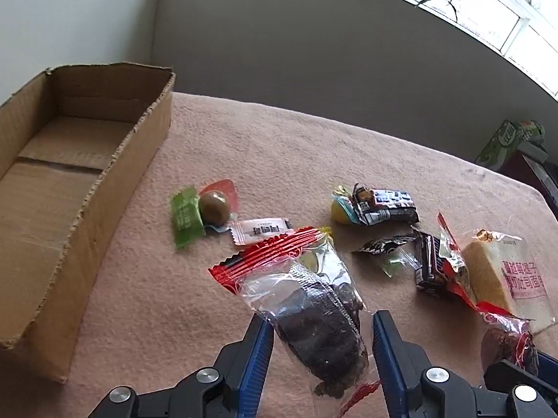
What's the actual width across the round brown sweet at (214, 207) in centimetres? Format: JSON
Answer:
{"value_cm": 2.2}
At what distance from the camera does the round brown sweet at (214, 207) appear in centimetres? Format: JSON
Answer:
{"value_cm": 20.5}
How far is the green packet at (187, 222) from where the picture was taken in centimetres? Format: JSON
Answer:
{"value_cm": 19.4}
